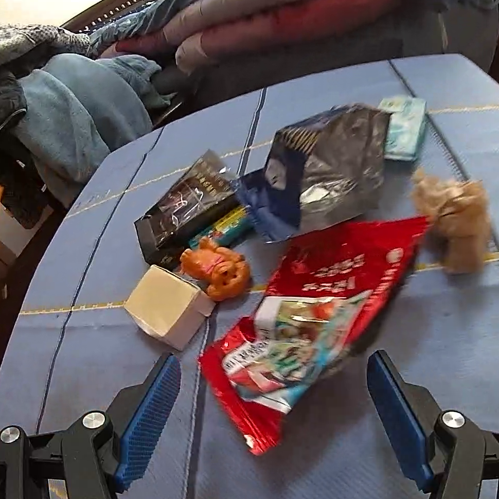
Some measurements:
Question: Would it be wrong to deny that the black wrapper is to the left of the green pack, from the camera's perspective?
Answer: yes

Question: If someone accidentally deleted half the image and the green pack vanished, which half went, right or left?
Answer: right

